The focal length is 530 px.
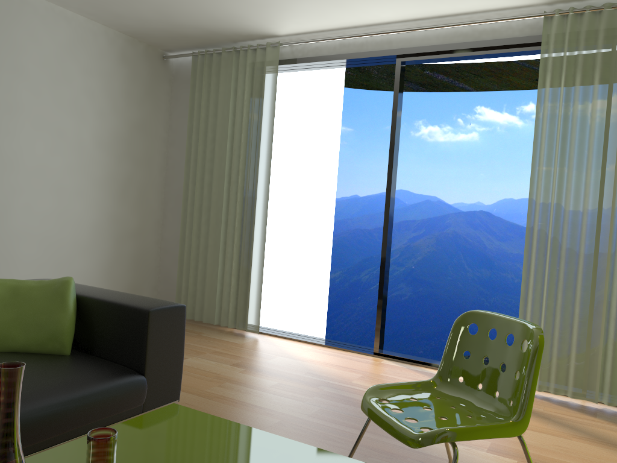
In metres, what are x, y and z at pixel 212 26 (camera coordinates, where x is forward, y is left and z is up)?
(4.53, 0.81, 1.73)

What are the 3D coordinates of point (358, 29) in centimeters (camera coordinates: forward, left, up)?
(435, -41, 164)

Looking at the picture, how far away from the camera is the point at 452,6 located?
376 centimetres

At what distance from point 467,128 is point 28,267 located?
26.6 feet

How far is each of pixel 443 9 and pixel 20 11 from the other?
3155mm

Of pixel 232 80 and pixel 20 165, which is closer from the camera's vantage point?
pixel 20 165

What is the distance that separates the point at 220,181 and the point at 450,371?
330 cm

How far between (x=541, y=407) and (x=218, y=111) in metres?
3.58

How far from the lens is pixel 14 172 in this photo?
4097mm

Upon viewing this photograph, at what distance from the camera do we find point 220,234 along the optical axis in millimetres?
4918

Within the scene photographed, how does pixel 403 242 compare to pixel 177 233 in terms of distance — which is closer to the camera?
pixel 177 233

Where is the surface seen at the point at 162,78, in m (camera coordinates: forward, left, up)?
(5.35, 1.46, 1.53)

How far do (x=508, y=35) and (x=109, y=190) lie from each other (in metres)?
3.58

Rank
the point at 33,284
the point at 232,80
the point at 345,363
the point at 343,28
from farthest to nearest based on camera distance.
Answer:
the point at 232,80
the point at 343,28
the point at 345,363
the point at 33,284

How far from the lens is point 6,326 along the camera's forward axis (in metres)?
2.38

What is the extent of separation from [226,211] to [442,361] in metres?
3.15

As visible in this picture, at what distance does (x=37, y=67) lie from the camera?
13.8 feet

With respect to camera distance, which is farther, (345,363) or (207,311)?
(207,311)

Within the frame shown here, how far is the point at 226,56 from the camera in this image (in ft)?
16.2

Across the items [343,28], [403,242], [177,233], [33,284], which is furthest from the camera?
[403,242]

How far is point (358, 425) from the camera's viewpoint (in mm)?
2825

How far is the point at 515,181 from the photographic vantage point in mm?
9674

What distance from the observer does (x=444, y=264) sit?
33.4 feet
